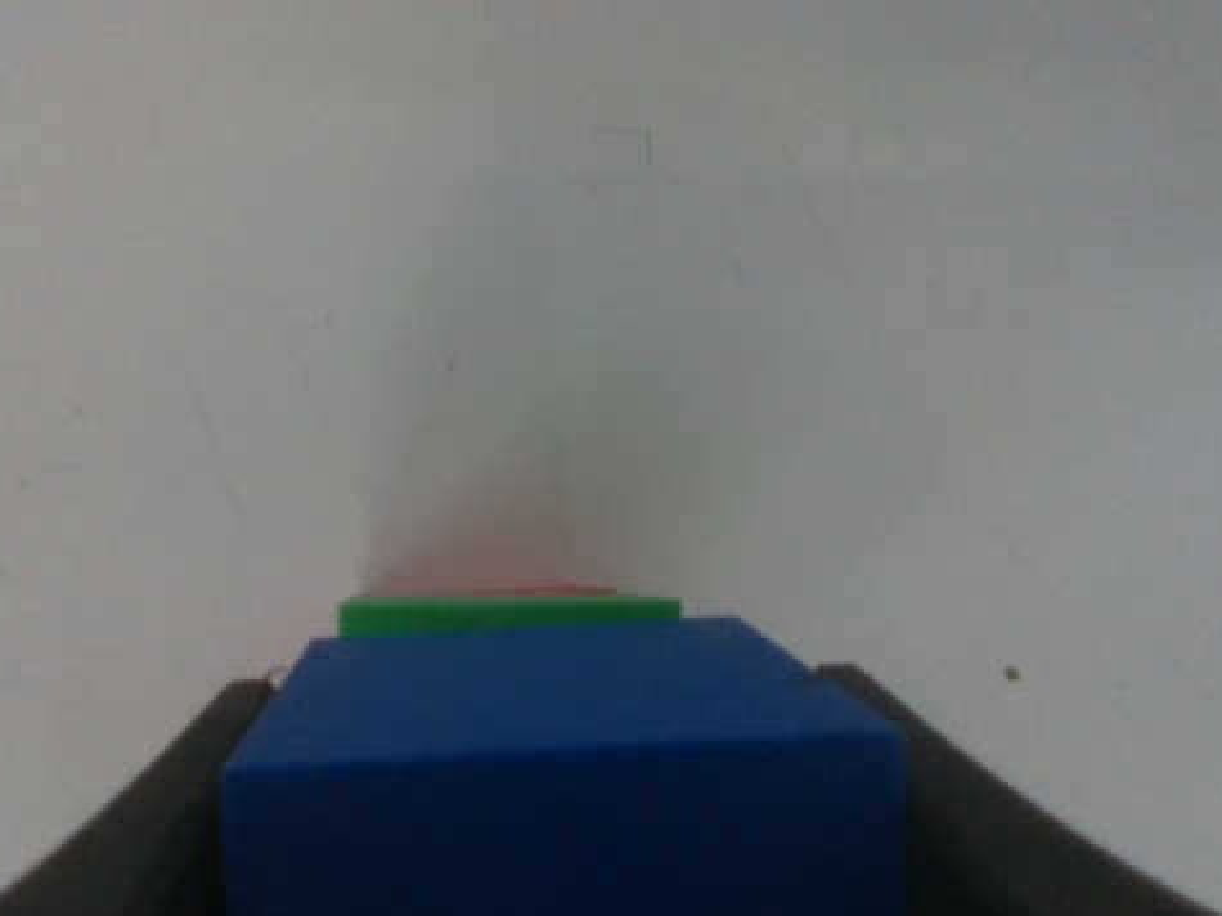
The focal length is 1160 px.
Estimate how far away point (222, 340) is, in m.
0.260
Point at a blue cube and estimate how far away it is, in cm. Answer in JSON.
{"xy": [608, 773], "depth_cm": 10.8}
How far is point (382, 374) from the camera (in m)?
0.264
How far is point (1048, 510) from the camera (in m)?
0.280
